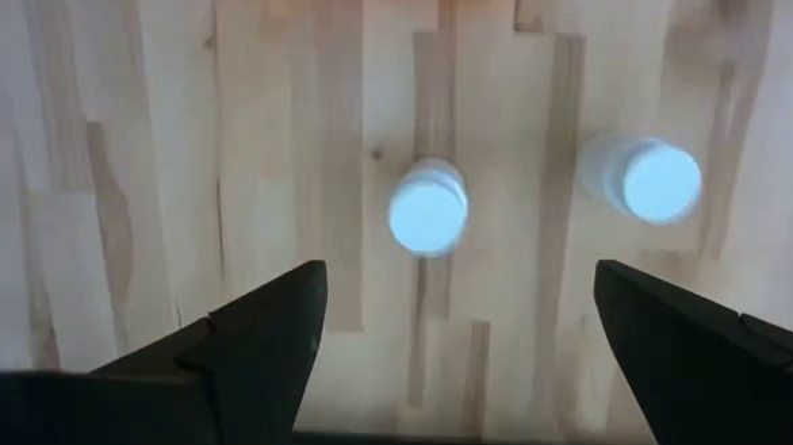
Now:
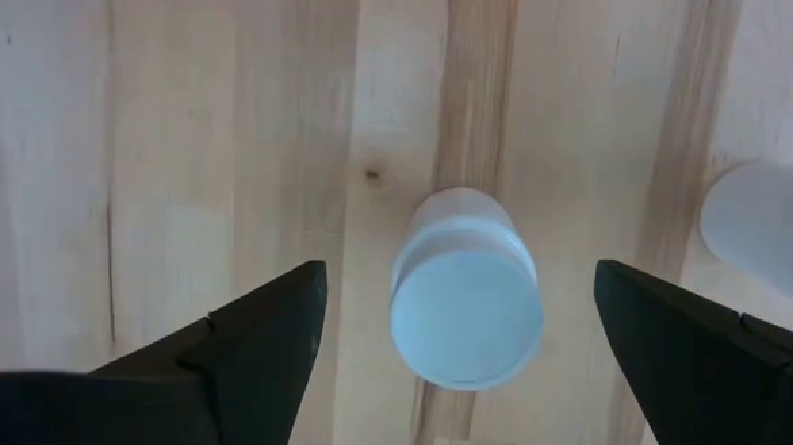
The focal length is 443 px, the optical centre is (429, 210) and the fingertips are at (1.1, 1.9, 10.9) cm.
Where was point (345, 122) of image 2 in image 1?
[359, 125]
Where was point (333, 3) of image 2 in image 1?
[348, 56]
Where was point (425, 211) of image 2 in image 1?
[408, 172]
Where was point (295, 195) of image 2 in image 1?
[331, 170]
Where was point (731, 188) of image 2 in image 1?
[593, 149]
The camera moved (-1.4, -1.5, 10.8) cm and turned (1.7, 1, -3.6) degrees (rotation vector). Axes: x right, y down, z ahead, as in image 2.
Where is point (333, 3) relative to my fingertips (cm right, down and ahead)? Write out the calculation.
In image 1: (348, 56)
Lens distortion: small
With the camera's turn undone = (348, 56) rotated by (-1.7, -1, 3.6) degrees = (350, 65)
Shift in y = 65 − 3 = 62 px
Pixels from centre = 65 − 210 = -145 px
Depth = (focal length × move down − pixels from centre × move ahead) / shift = (443 × (-1.5) − (-145) × 10.8) / 62 = (-664.5 − (-1566)) / 62 = 901.5 / 62 = 14.5 cm
Right of the camera = (x − centre x) × depth / focal length = (333 − 429) × 14.5 / 443 = -3.1 cm
Down from the camera = (y − centre y) × depth / focal length = (3 − 210) × 14.5 / 443 = -6.8 cm
Offset = (right, down, depth) − fingertips = (-3.1, -6.8, 14.5) − (1.1, 1.9, 10.9) = (-4.2, -8.7, 3.6) cm
Is that point where the fingertips would close? no
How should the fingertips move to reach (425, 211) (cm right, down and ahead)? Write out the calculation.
In image 1: (408, 172)
Lens distortion: small
With the camera's turn undone = (408, 172) rotated by (-1.7, -1, 3.6) degrees = (402, 184)
Shift in y = 184 − 211 = -27 px
Pixels from centre = 184 − 210 = -26 px
Depth = (focal length × move down − pixels from centre × move ahead) / shift = (443 × (-1.5) − (-26) × 10.8) / (-27) = (-664.5 − (-280.8)) / (-27) = -383.7 / (-27) = 14.2 cm
Right of the camera = (x − centre x) × depth / focal length = (425 − 429) × 14.2 / 443 = -0.1 cm
Down from the camera = (y − centre y) × depth / focal length = (211 − 210) × 14.2 / 443 = 0.0 cm
Offset = (right, down, depth) − fingertips = (-0.1, 0.0, 14.2) − (1.1, 1.9, 10.9) = (-1.2, -1.9, 3.3) cm
Is that point where the fingertips would close? no
